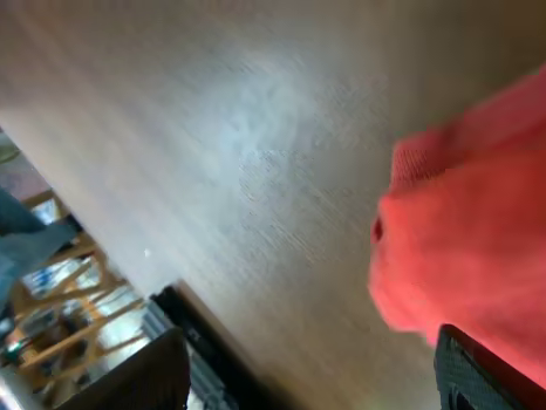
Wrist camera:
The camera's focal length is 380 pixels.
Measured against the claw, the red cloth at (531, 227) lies right.
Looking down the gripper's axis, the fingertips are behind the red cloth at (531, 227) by 0.049 metres.
